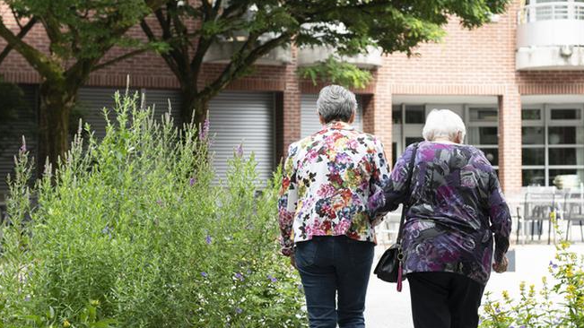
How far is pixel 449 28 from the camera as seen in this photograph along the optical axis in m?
30.6

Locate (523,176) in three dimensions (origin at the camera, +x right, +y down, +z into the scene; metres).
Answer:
(7.07, 0.40, 32.89)

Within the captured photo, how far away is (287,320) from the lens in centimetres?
724

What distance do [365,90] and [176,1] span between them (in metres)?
10.8

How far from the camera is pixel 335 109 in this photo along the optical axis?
6.16 m

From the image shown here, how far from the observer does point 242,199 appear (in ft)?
22.6

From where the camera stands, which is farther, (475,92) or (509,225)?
(475,92)

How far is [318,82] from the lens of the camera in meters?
28.4

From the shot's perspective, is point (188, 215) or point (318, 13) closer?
point (188, 215)

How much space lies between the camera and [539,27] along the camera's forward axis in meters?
30.0

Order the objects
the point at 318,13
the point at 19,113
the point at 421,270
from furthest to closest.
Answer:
the point at 19,113 → the point at 318,13 → the point at 421,270

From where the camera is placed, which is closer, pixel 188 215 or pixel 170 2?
pixel 188 215

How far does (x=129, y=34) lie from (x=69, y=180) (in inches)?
766

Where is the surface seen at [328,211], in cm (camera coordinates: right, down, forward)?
(20, 25, 589)

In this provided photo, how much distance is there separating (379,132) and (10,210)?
23.4 metres

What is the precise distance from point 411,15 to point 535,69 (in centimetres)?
1127

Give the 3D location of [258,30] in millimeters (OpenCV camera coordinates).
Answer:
(-601, -2462, 20143)

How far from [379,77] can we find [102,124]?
7.59 m

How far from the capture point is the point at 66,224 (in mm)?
6254

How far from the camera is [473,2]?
20.3 m

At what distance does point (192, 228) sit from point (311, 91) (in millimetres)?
23670

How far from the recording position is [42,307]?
225 inches

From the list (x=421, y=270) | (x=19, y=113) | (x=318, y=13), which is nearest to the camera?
(x=421, y=270)
